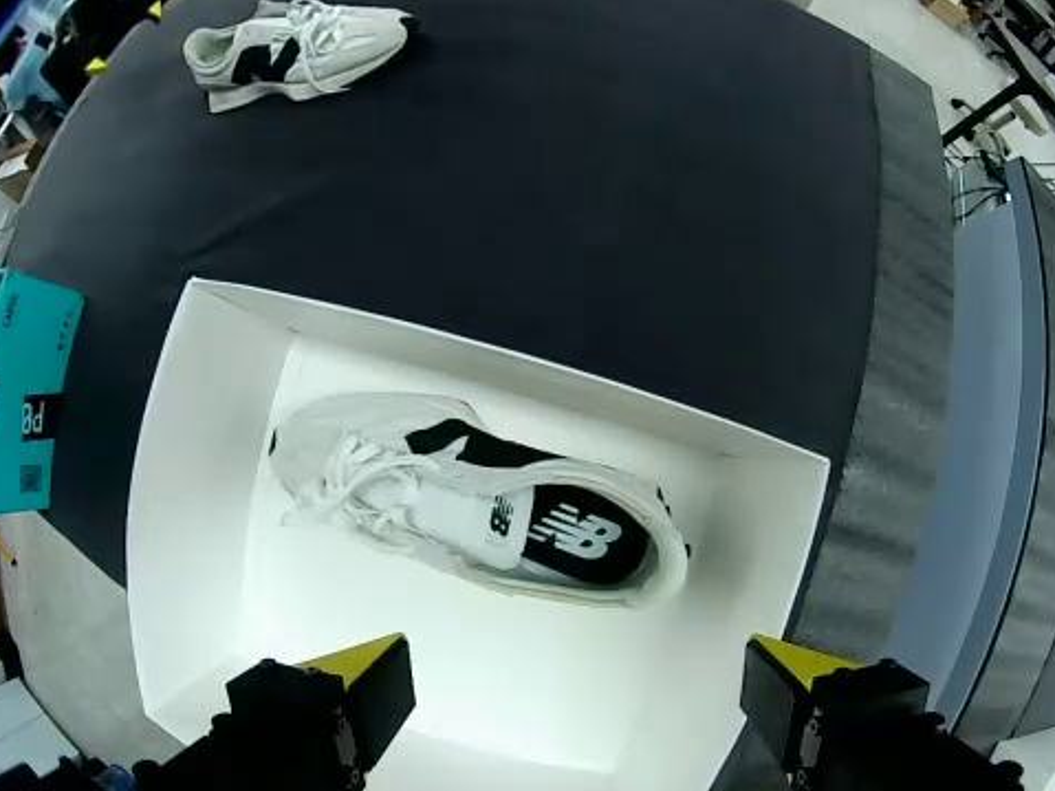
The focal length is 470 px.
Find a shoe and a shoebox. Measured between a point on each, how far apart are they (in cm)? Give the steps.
Shoe: pixel (399, 468), depth ≈ 25.7 cm
Shoebox: pixel (567, 737), depth ≈ 34.9 cm
Difference across the image ≈ 24.7 cm
Depth difference = 34.9 - 25.7 = 9.2 cm
Distance = sqrt(difference across the image^2 + depth difference^2) = sqrt(24.7^2 + 9.2^2) = 26.4 cm
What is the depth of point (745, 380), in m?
0.353
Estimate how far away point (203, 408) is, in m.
0.239
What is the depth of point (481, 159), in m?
0.331
